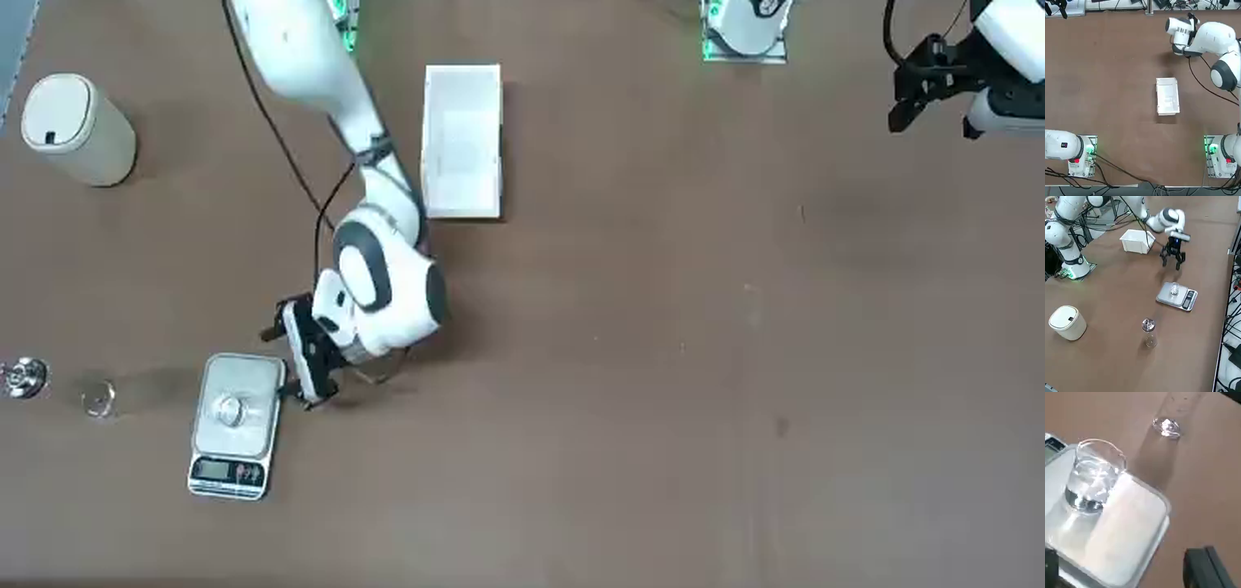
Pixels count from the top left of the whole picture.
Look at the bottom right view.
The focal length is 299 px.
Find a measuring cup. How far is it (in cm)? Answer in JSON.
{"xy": [1092, 476], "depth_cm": 27.6}
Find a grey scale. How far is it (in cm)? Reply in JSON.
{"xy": [1066, 511], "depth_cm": 29.8}
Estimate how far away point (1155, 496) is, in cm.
35.8
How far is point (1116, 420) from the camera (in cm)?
51.8
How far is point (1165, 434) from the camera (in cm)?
54.6
